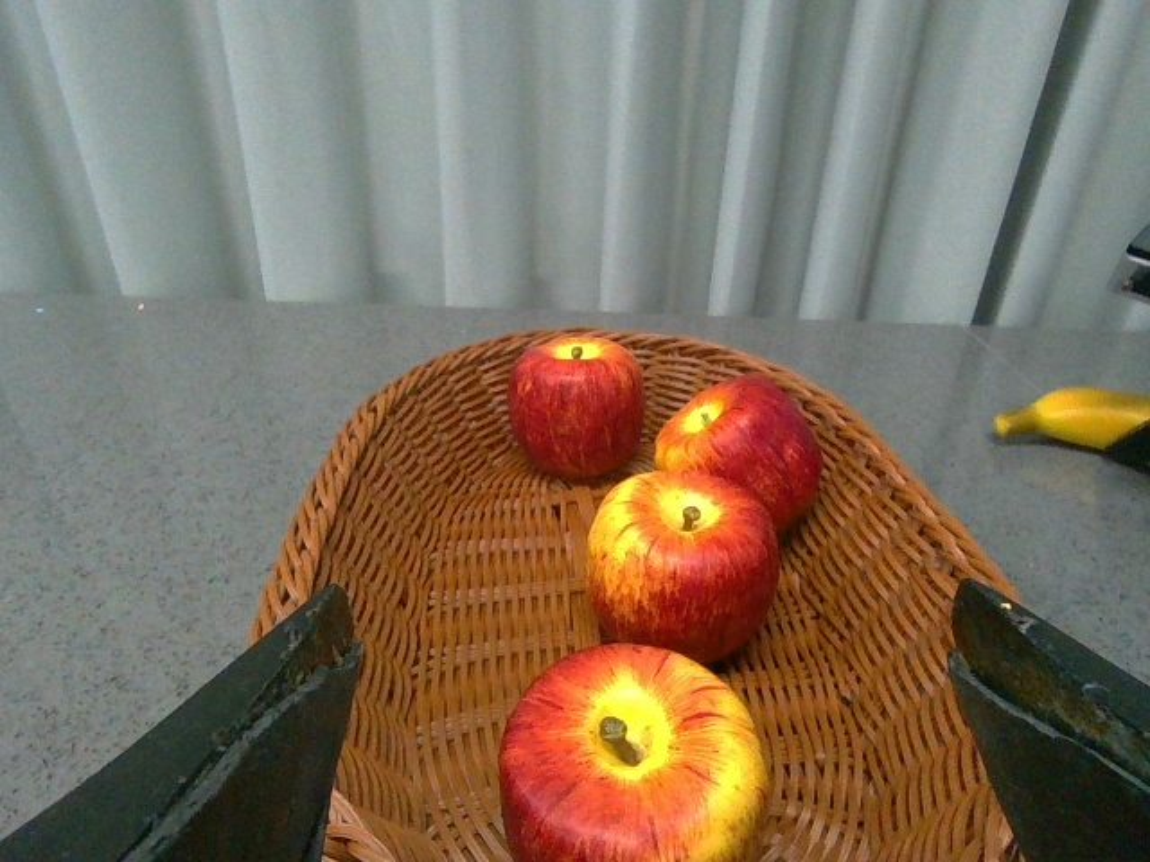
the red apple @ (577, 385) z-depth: 0.340 m
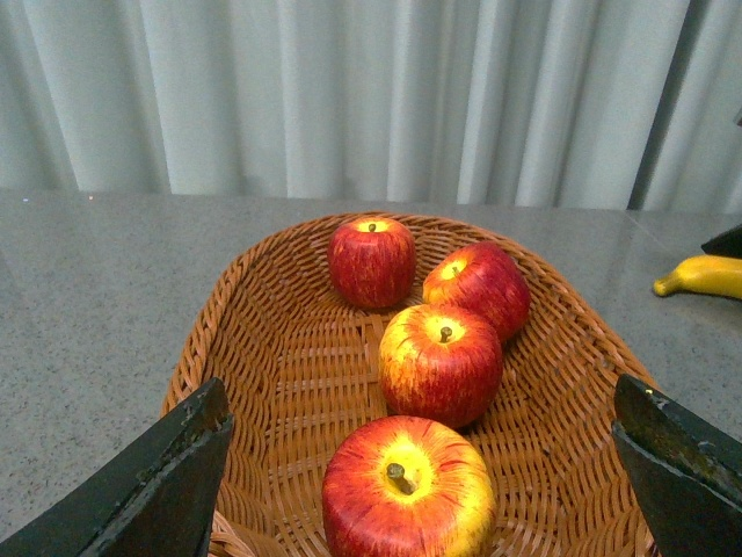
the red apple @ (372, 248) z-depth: 0.340 m
